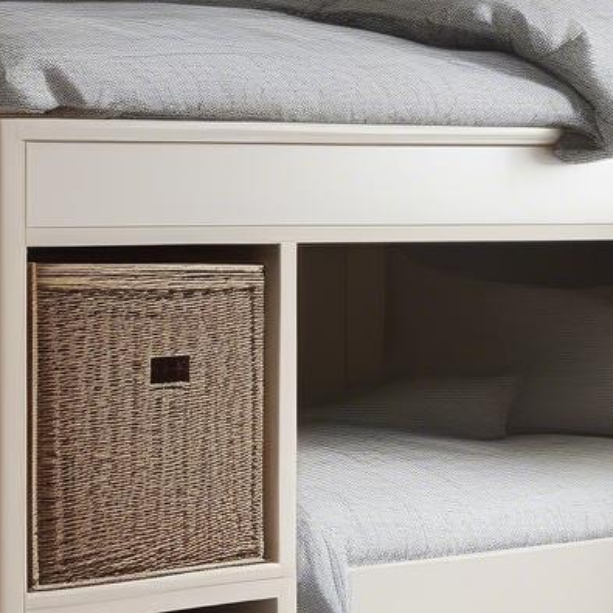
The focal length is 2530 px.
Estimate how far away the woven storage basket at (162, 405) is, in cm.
258.4
